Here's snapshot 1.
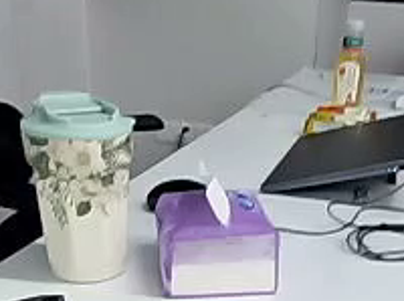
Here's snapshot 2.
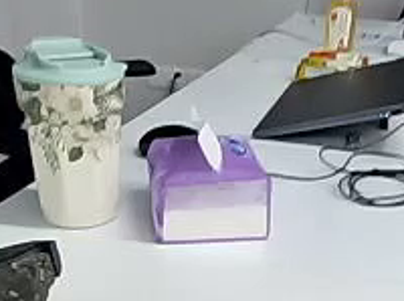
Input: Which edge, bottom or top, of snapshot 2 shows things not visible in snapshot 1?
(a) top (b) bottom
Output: (b)
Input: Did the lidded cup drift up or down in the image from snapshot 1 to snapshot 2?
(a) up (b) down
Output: (a)
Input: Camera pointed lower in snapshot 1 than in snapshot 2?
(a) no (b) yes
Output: (a)
